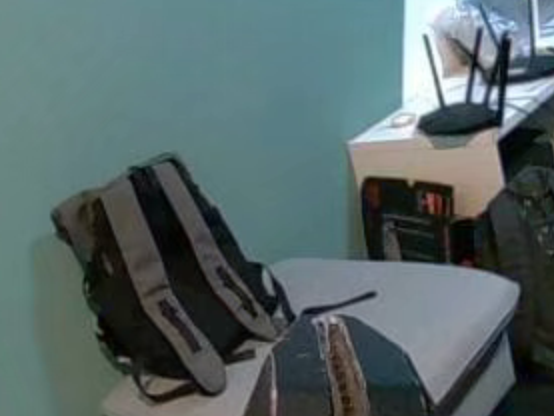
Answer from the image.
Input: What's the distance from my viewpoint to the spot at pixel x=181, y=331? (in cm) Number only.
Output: 122.2
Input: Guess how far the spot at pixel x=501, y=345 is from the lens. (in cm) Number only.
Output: 130.2
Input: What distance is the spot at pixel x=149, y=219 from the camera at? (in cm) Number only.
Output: 126.2
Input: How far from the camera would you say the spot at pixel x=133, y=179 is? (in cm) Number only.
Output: 126.2
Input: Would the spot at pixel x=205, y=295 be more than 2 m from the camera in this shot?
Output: No.
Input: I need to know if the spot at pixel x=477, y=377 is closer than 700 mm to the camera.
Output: No.
